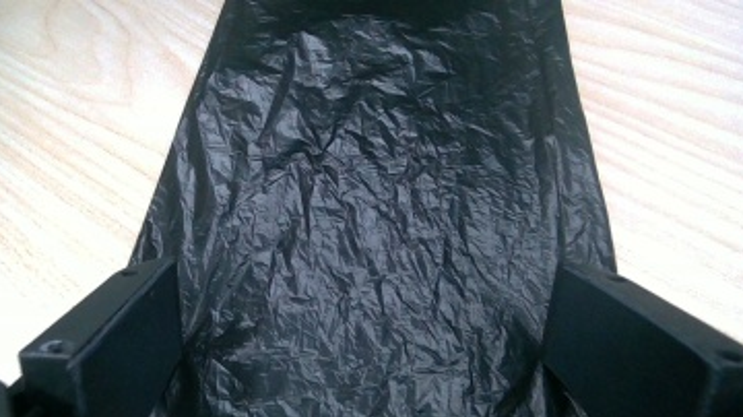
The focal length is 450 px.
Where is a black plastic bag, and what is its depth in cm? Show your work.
Pixel: (376, 203)
Endpoints: (137, 246), (609, 246)
Apparent size = 609 − 137 = 472 px
True size ≈ 12.1 cm
Distance = focal length × true size ÷ apparent size = 450 × 12.1 ÷ 472 = 11.5 cm
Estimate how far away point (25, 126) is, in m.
0.14
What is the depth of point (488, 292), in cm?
11.0
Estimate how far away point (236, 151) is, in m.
0.13
